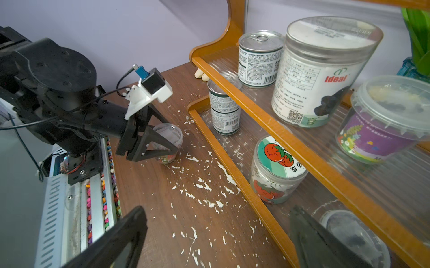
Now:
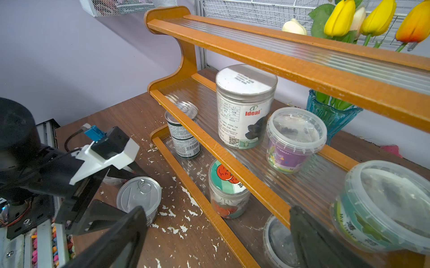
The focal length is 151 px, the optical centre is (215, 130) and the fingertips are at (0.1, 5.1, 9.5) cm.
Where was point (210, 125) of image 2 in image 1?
[259, 98]
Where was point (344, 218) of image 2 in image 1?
out of view
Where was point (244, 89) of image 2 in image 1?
[332, 43]
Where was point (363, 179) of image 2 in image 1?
out of view
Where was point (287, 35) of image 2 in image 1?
out of view
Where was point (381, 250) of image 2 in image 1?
out of view
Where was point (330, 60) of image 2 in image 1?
out of view
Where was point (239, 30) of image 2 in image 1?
out of view
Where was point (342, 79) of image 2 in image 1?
out of view
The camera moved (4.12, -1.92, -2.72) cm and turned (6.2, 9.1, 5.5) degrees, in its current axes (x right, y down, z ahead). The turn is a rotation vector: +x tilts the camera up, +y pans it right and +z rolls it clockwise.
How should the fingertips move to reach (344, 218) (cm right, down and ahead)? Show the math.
In image 1: out of view, so can't triangulate
Depth by eye ≈ 15.6 cm
Right of the camera ≈ 13.4 cm
Down from the camera ≈ 8.5 cm
Offset = (right, down, depth) - fingertips = (13.4, 8.5, 15.6) - (0.1, 5.1, 9.5) = (13.3, 3.4, 6.1) cm
Would the fingertips close on that exact spot? no
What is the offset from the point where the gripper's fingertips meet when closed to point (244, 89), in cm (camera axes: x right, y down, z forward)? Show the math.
In image 1: (332, 43)
Lens distortion: small
Without the rotation = (332, 43) rotated by (-6.2, -9.1, -5.5) degrees = (286, 62)
Shift in x = 286 - 244 = 42 px
Pixels from centre = 286 - 215 = 71 px
Depth = (focal length · move right - pixels from centre · move ahead) / shift = (151 · 4.12 - 71 · (-2.72)) / 42 = (622.12 - (-193.12)) / 42 = 815.24 / 42 = 19.4 cm
Right of the camera ≈ 3.7 cm
Down from the camera ≈ -5.0 cm
Offset = (right, down, depth) - fingertips = (3.7, -5.0, 19.4) - (0.1, 5.1, 9.5) = (3.6, -10.1, 9.9) cm
Would the fingertips close on that exact spot? no
